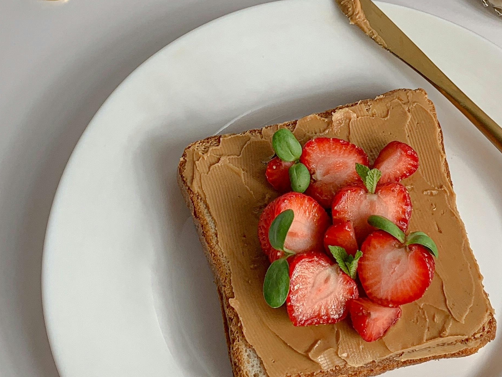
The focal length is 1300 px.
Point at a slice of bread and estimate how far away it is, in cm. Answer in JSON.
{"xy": [244, 264], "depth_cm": 53.8}
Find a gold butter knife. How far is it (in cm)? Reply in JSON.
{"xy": [493, 133], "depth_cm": 57.2}
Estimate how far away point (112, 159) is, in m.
0.565
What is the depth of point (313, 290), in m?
0.521
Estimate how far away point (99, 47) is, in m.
0.617
